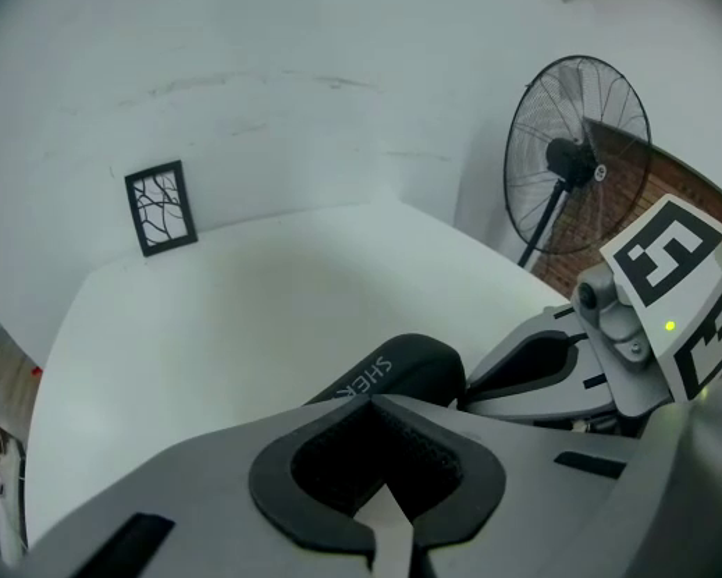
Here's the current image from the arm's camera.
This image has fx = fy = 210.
A string stretched from the spot at pixel (294, 403) to the spot at pixel (390, 146) would measure 0.564 meters.
A string stretched from the spot at pixel (269, 127) to the spot at pixel (514, 353) would measure 0.490 meters.
A string stretched from the spot at pixel (359, 204) to the spot at pixel (199, 279) would measure 0.401 meters.
In this image, the spot at pixel (359, 204) is behind the spot at pixel (269, 127) by roughly 0.197 meters.
From the viewpoint of this photo, the spot at pixel (390, 146) is 0.469 meters away.
The spot at pixel (514, 353) sits 0.131 meters from the camera.
From where the picture was taken, the spot at pixel (226, 300) is about 0.234 meters away.
